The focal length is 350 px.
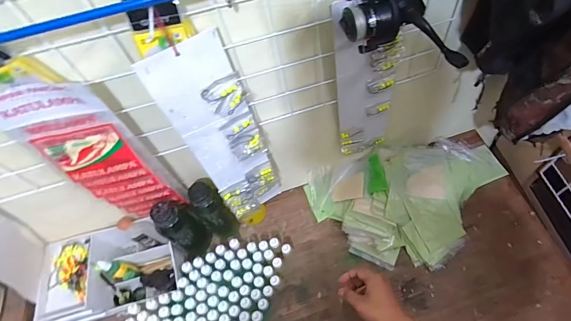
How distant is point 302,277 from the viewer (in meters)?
0.739

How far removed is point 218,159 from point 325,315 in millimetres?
388

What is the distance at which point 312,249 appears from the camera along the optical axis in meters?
0.757

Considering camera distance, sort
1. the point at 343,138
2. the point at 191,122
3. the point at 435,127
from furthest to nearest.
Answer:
the point at 435,127, the point at 343,138, the point at 191,122

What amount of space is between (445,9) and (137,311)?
0.755 m

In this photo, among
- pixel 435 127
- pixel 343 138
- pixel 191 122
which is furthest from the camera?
pixel 435 127

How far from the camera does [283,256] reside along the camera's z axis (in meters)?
0.755

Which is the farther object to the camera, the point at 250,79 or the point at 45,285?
the point at 45,285

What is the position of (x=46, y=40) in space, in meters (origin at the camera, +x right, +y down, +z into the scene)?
(-0.244, -0.126, 0.386)

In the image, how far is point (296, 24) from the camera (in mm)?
441

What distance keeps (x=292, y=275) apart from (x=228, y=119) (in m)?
0.396

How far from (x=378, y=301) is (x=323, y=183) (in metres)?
0.296

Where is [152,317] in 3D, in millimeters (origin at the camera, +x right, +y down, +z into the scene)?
(-244, 292, 710)

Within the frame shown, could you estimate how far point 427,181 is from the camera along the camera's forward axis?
0.759 m

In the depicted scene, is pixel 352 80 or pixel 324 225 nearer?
pixel 352 80

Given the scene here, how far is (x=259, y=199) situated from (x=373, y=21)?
1.435ft

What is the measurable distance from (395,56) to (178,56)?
0.980ft

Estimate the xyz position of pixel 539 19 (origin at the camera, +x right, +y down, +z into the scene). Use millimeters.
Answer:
(244, -135, 301)

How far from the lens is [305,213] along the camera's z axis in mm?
806

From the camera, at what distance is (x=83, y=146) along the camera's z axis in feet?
1.635

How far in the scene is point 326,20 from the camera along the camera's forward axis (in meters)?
0.440

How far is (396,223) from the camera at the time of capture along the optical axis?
73.1cm

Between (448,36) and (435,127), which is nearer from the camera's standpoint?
(448,36)
